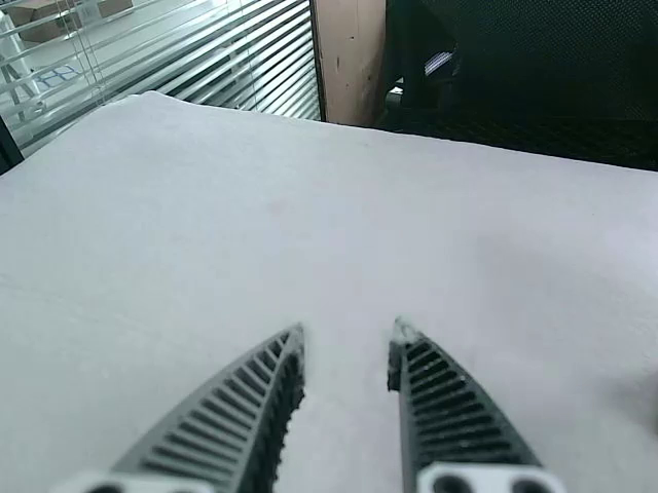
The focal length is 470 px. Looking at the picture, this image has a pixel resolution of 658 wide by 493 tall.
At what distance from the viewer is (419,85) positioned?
66.2 centimetres

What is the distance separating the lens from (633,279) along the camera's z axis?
0.985 ft

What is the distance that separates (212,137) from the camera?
436 millimetres

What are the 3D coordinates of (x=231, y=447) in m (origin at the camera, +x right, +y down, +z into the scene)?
(-0.017, 0.040, 0.091)

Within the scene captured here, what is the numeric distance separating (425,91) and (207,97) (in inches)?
11.93

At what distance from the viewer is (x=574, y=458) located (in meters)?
0.22

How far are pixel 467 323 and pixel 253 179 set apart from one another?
0.20m

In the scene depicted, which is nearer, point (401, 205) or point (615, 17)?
point (401, 205)

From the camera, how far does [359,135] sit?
1.437ft

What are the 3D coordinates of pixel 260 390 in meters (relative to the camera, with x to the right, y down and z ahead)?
(-0.014, 0.034, 0.107)

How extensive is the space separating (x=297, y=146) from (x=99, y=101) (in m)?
0.24

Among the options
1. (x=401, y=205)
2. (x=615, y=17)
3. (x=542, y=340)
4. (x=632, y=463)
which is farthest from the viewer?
(x=615, y=17)

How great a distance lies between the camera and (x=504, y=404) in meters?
0.24

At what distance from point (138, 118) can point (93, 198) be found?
0.13 m

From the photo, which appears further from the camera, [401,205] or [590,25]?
[590,25]

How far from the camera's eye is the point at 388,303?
0.954 ft

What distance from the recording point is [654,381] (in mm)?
250

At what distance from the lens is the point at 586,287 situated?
0.973 feet

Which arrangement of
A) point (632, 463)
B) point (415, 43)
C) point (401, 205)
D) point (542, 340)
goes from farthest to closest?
point (415, 43)
point (401, 205)
point (542, 340)
point (632, 463)

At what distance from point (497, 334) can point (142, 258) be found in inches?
9.29

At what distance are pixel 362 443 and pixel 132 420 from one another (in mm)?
118

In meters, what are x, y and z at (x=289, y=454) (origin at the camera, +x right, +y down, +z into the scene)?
(-0.015, 0.104, 0.228)

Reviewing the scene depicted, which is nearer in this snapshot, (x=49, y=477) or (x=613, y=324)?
(x=49, y=477)
